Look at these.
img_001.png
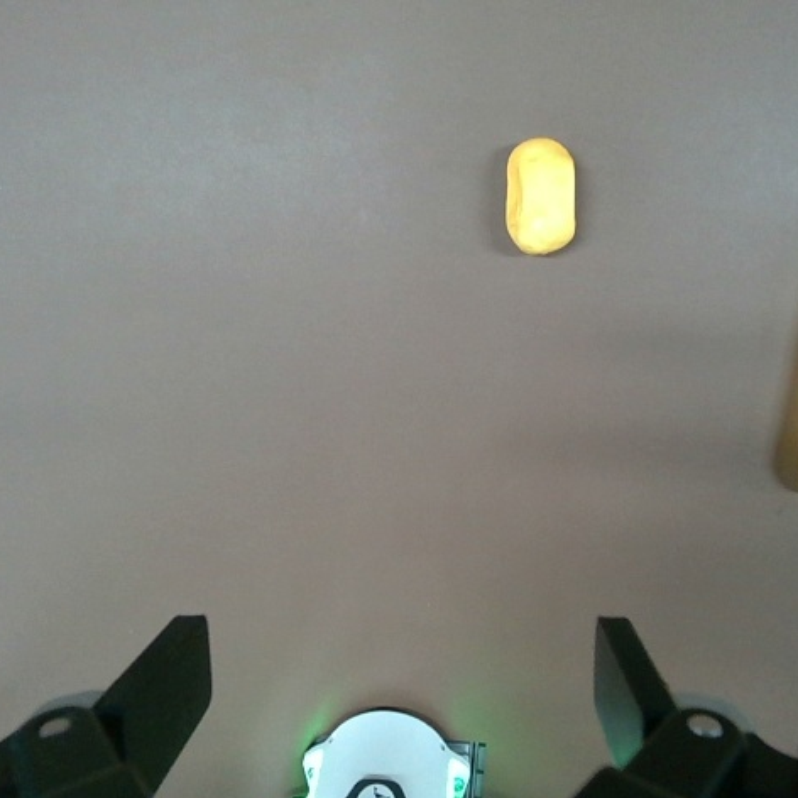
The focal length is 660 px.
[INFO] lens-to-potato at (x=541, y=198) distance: 52 cm
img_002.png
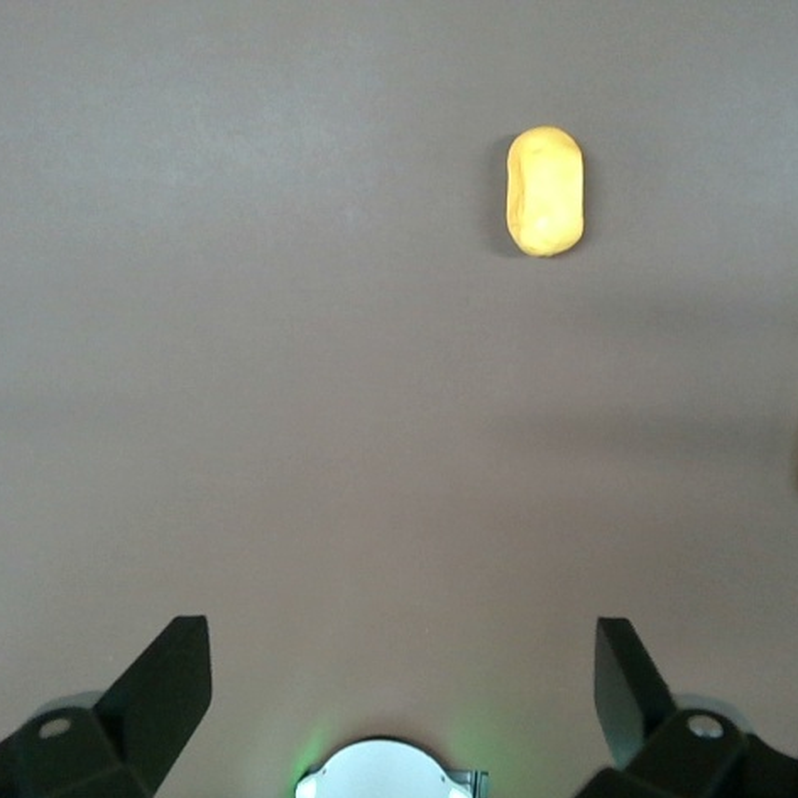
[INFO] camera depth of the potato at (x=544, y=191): 46 cm
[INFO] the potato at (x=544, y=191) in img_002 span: 9 cm
